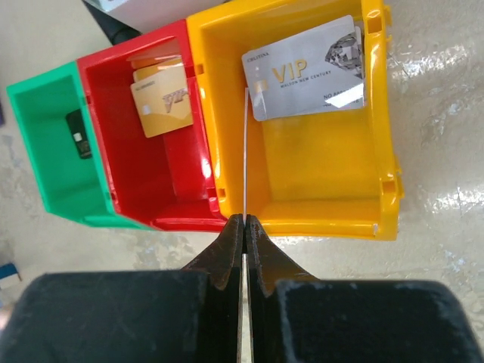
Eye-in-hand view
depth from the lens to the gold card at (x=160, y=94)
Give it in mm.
279

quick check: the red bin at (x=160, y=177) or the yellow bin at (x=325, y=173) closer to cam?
yellow bin

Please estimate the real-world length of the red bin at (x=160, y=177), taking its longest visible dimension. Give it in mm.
179

